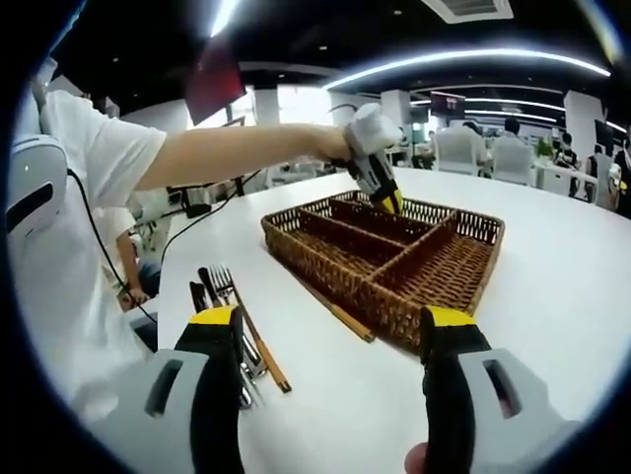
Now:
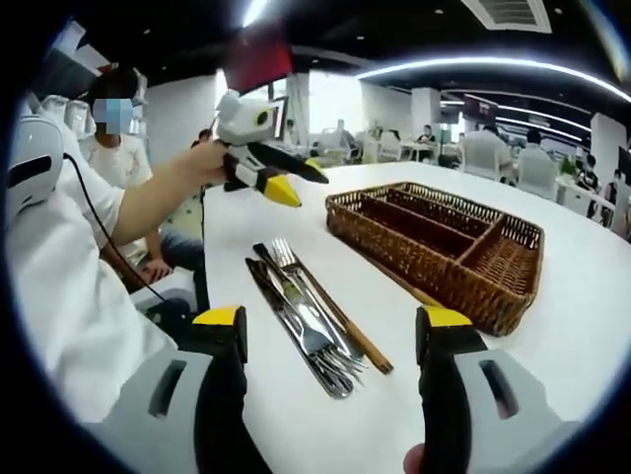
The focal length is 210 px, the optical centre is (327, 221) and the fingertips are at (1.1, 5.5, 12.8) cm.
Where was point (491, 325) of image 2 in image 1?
[415, 345]
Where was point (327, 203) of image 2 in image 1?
[262, 224]
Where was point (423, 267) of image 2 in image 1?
[338, 283]
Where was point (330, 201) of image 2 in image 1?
[264, 222]
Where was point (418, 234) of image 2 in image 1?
[352, 246]
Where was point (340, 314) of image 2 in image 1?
[254, 333]
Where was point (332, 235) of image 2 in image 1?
[269, 254]
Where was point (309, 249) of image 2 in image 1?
[244, 270]
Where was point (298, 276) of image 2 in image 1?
[228, 297]
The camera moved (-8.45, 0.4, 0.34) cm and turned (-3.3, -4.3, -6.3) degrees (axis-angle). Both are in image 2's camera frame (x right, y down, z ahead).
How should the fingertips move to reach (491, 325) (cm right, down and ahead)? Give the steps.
Same point in image 1: (415, 345)
Lens distortion: too large to triangulate
Depth ~ 13.7 cm
Right of the camera ~ 16.0 cm
Down from the camera ~ 10.1 cm
From the fingertips = (right, down, depth) - fingertips = (16.0, 10.1, 13.7) - (1.1, 5.5, 12.8) = (14.9, 4.6, 0.9) cm
Between the fingers? no
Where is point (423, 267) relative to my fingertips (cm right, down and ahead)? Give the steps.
Same point in image 1: (338, 283)
Lens distortion: too large to triangulate
Depth ~ 20.9 cm
Right of the camera ~ 10.6 cm
Down from the camera ~ 5.0 cm
From the fingertips = (right, down, depth) - fingertips = (10.6, 5.0, 20.9) - (1.1, 5.5, 12.8) = (9.5, -0.5, 8.1) cm
Between the fingers? no
